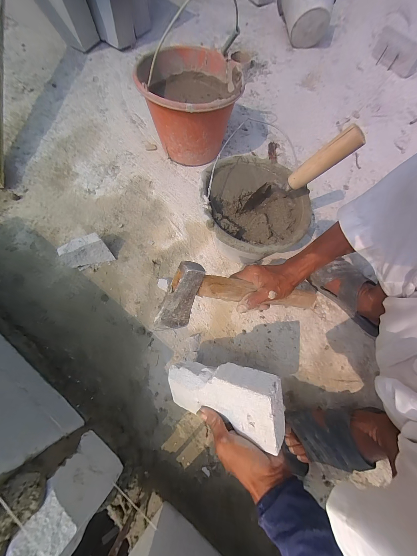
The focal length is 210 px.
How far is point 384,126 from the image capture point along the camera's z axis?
0.778m

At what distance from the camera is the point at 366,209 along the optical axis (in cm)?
23.3

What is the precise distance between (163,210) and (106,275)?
247mm

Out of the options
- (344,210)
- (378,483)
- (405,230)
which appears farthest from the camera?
(378,483)

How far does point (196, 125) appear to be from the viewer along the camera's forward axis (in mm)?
544

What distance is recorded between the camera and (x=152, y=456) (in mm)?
416

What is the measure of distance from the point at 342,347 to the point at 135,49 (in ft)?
4.832

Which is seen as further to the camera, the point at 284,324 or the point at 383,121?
the point at 383,121

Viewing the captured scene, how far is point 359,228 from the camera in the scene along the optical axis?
0.826 feet

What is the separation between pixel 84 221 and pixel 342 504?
72.5 centimetres

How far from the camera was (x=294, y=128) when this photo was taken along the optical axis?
732 millimetres

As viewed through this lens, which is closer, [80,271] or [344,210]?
[344,210]

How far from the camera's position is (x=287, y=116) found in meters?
0.778

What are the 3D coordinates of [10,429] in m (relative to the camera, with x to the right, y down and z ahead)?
(-0.258, 0.196, 0.291)

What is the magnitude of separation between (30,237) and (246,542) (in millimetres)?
830

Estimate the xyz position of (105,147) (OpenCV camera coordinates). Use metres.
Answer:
(-0.349, -0.447, 0.717)

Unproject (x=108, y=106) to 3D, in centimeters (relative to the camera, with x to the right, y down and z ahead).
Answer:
(-37.9, -65.5, 79.6)

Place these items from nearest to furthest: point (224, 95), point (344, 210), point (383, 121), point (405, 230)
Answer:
point (405, 230) → point (344, 210) → point (224, 95) → point (383, 121)

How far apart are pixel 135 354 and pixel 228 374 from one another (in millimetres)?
261

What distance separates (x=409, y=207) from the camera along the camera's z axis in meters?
0.188

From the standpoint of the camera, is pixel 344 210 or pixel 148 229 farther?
pixel 148 229

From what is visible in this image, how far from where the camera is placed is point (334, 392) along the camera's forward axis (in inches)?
18.57

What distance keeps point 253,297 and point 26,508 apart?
36.5cm
